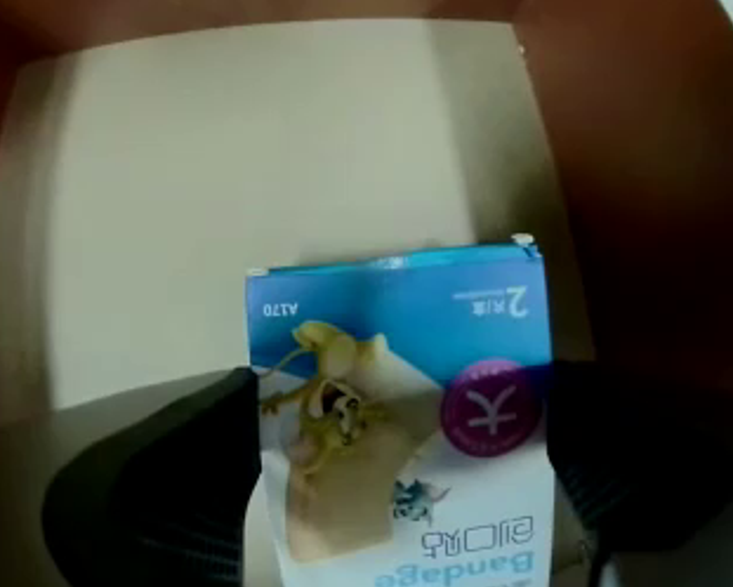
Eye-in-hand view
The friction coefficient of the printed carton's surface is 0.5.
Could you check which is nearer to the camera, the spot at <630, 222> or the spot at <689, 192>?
spot at <689, 192>
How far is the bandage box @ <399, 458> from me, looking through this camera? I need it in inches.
4.1
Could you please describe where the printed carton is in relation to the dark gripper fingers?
The printed carton is between the two dark gripper fingers.
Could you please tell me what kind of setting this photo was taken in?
Inside an open box or bin
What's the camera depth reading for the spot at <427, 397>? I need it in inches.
3.9
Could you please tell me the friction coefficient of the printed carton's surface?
The friction coefficient of the printed carton's surface is 0.5.
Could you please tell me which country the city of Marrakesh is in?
Marrakesh is in Morocco.
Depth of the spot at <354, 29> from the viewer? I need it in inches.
5.6
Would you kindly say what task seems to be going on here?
A gripper appears to be picking up or placing a small printed carton.
